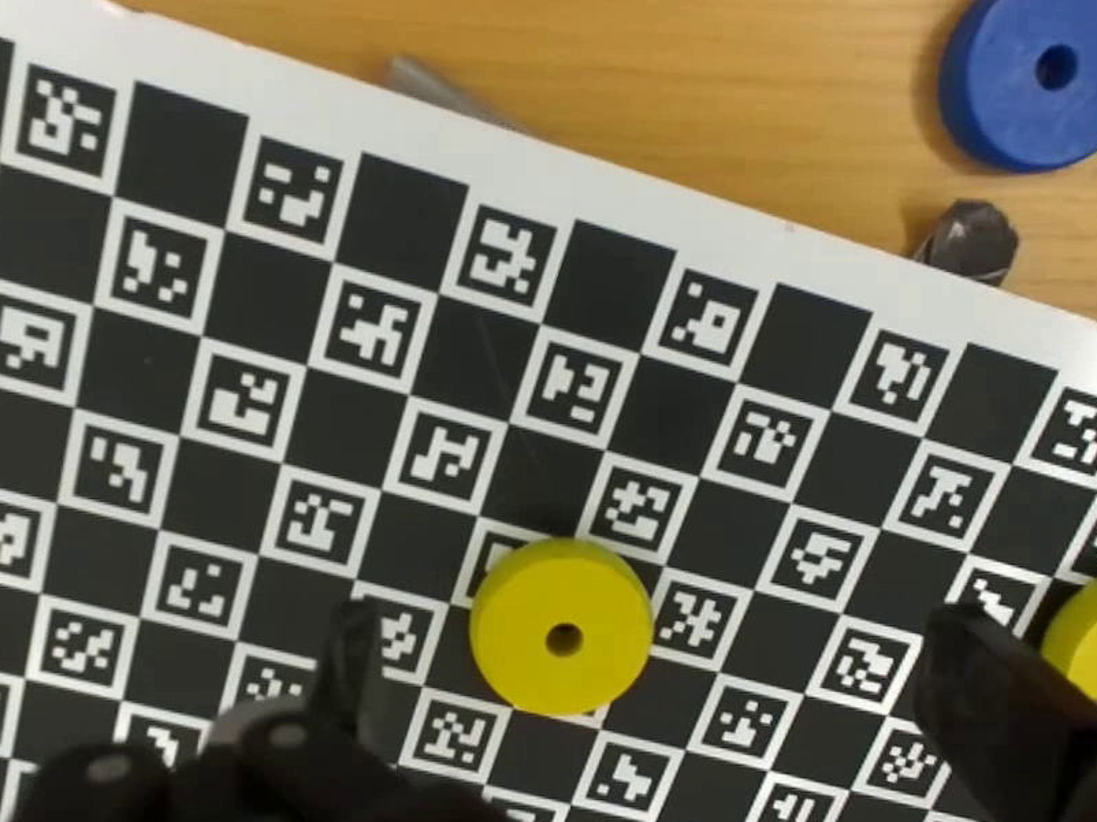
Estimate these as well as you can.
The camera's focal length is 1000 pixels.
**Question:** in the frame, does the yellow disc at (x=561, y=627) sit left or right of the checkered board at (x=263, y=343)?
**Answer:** Right

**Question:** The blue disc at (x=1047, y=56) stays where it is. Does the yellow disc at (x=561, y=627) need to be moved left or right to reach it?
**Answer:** Right

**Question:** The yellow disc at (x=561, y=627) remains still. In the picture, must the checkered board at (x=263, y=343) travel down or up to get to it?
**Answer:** Down

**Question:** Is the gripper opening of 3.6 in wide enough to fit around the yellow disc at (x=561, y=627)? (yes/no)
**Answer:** Yes

